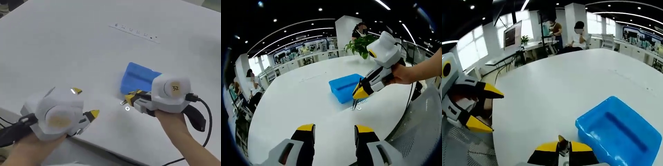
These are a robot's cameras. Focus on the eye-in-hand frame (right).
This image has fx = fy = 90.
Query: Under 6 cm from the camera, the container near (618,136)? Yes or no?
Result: no
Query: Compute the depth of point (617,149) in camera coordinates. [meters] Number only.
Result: 0.113
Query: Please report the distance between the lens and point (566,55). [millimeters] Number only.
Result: 705
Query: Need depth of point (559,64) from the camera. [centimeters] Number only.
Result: 54.9
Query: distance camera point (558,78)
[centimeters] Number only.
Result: 39.9
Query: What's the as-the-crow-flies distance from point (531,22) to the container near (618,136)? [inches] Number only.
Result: 177.4
